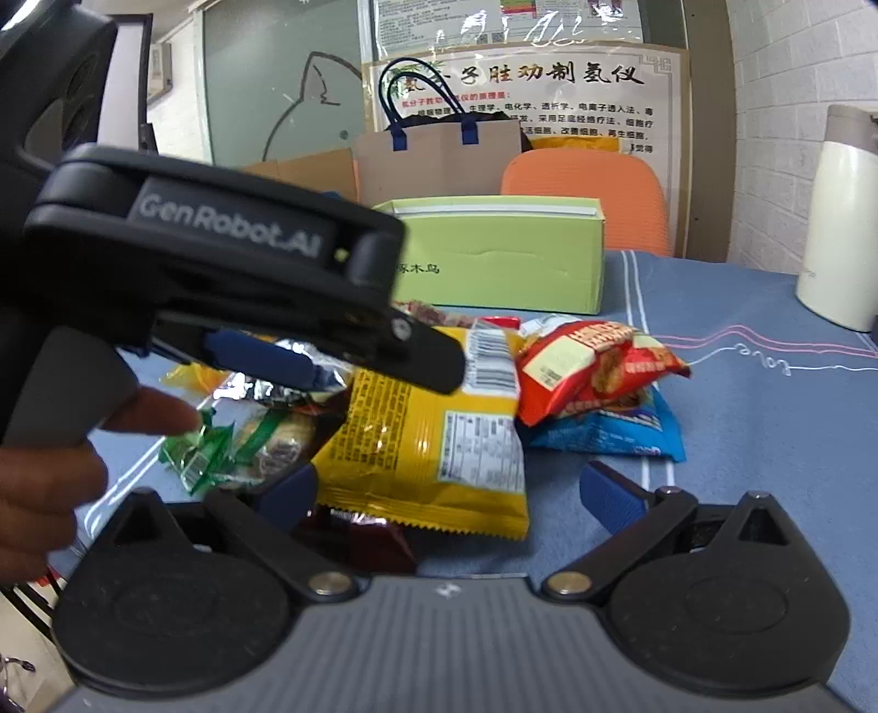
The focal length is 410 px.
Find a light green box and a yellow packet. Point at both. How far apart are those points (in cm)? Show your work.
Light green box: at (473, 251), depth ≈ 36.9 cm
Yellow packet: at (412, 456), depth ≈ 15.2 cm
Gap across the image ≈ 14.4 cm
Depth gap = 36.9 − 15.2 = 21.7 cm
Distance = √(gap across the image² + depth gap²) = √(14.4² + 21.7²) = 26.0 cm
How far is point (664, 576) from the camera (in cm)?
5.2
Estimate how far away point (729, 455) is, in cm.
18.9
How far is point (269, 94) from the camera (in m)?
1.217
